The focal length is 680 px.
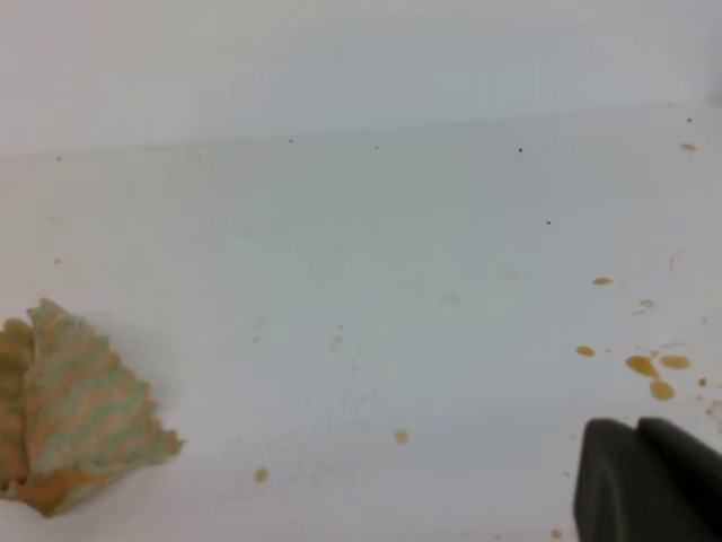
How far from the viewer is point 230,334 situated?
0.370 meters

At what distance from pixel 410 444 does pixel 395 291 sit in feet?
0.337

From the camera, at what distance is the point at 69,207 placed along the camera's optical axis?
45.4 centimetres

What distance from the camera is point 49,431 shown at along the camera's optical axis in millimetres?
304

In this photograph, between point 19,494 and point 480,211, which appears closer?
point 19,494

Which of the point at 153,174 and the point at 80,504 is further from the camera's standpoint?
the point at 153,174

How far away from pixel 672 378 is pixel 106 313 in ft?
0.966

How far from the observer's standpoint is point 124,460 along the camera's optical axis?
30.8 cm

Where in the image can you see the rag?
[73, 412]

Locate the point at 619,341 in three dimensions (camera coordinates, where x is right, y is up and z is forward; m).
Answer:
(0.139, -0.026, 0.353)

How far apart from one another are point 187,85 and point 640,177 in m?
0.326

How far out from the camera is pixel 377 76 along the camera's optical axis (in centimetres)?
51.7

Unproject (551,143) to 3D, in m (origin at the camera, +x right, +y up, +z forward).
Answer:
(0.146, 0.106, 0.498)

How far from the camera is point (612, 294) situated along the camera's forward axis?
38.0cm

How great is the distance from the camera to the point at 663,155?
489 mm

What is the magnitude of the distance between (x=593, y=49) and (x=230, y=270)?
0.334m

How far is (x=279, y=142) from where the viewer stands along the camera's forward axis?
1.708ft
